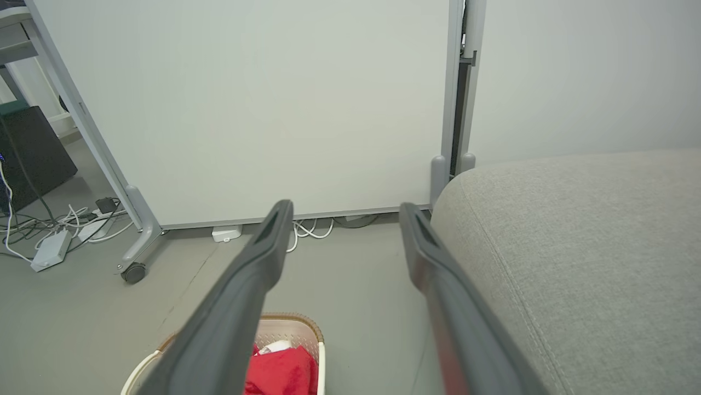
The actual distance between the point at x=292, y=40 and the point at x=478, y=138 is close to 527 mm.
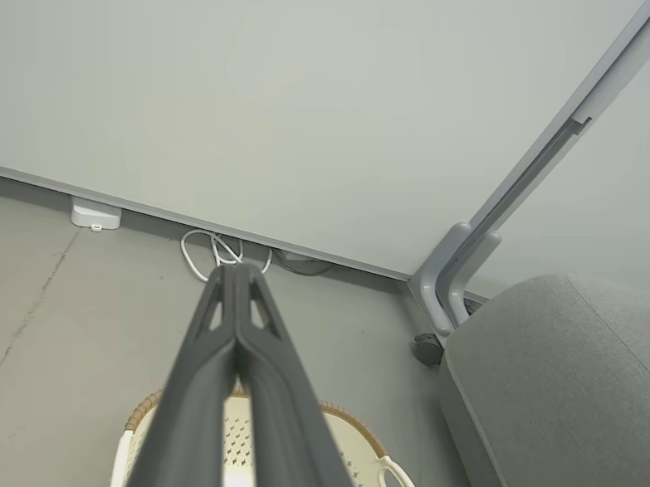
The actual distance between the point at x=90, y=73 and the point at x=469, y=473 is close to 818 mm.
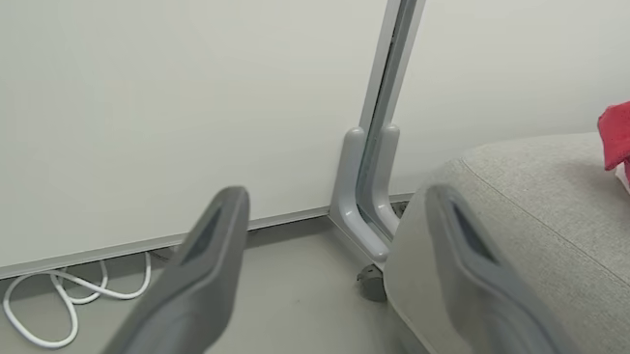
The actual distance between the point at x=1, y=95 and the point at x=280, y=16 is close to 338 mm.
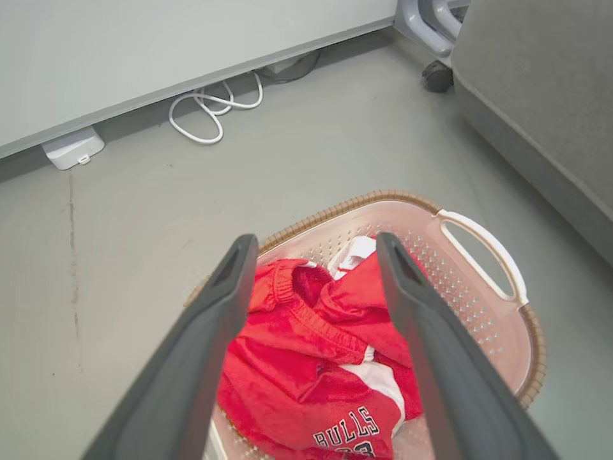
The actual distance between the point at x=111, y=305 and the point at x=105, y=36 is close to 390 mm.
